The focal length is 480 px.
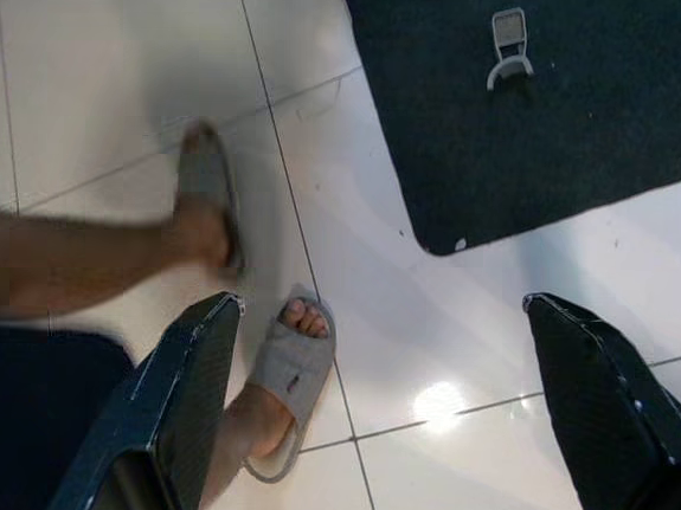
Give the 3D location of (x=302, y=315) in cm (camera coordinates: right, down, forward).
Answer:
(-5.8, 9.2, 74.1)

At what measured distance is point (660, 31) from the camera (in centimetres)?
66.5

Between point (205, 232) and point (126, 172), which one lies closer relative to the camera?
point (205, 232)

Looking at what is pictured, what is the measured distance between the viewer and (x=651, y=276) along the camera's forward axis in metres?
0.639

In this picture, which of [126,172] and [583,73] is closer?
[583,73]

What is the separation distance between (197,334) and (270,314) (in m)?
0.697

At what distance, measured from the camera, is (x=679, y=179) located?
2.092ft

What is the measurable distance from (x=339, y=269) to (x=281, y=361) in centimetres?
16.6

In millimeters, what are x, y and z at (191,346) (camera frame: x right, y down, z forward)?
(-26, 16, 86)

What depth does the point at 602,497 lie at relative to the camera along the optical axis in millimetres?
78

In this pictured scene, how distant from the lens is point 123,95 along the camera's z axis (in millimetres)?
937

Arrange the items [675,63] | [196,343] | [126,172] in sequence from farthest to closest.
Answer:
[126,172] → [675,63] → [196,343]

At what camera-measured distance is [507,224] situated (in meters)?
0.692

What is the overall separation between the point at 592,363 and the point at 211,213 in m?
0.670

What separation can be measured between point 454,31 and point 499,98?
13.9 cm

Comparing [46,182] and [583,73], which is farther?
[46,182]

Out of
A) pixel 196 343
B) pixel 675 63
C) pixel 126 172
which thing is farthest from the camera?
pixel 126 172

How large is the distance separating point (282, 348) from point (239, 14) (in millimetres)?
625

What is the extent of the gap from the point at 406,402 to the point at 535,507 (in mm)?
218

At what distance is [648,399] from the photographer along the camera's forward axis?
73 millimetres

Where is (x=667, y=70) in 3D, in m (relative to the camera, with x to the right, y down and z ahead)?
(0.459, -0.260, 0.655)

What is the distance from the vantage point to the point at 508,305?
0.689m

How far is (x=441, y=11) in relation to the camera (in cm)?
76.8
